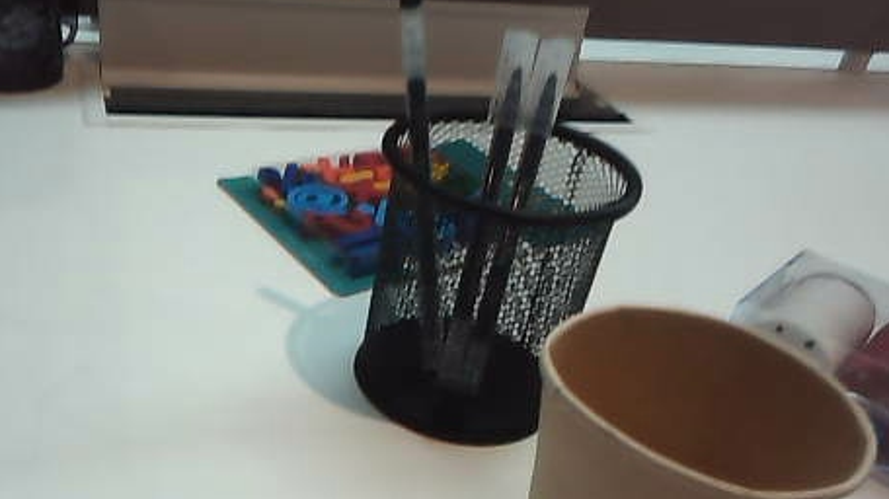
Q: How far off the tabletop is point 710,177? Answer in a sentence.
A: It's 0.0 cm up.
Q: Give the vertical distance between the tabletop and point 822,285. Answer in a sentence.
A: It's 4.2 cm up.
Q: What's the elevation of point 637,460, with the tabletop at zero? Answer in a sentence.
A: It's 9.2 cm up.
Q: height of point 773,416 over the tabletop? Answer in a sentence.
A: Its height is 7.8 cm.
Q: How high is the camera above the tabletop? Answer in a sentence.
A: The camera is at 21.6 cm.
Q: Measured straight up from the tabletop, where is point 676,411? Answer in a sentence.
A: Its height is 6.6 cm.
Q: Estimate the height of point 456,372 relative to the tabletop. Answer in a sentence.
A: It's 2.6 cm up.
